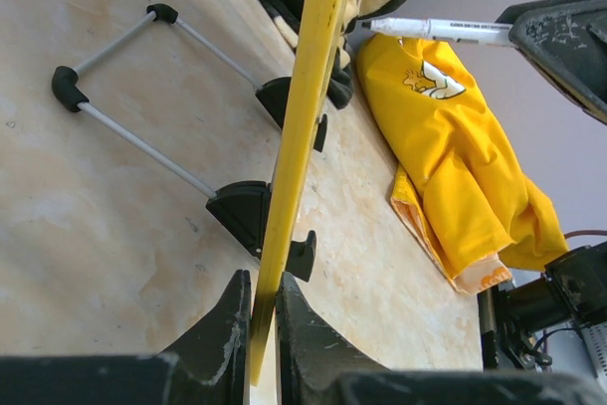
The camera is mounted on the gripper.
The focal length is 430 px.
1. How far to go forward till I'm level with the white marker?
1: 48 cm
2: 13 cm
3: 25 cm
2
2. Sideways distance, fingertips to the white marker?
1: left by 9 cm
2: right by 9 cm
2
